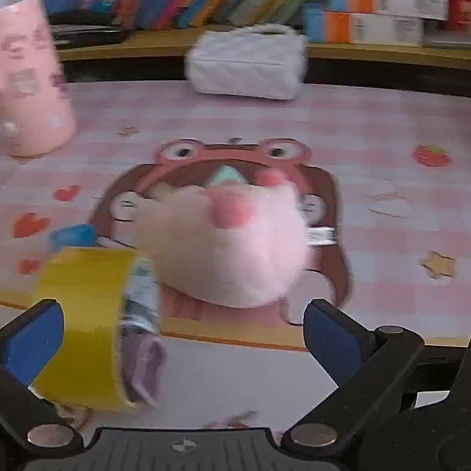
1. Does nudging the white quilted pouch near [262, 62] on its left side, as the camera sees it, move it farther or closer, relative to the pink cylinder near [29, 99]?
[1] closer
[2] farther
2
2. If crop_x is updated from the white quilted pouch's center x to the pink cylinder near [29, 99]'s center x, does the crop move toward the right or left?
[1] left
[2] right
1
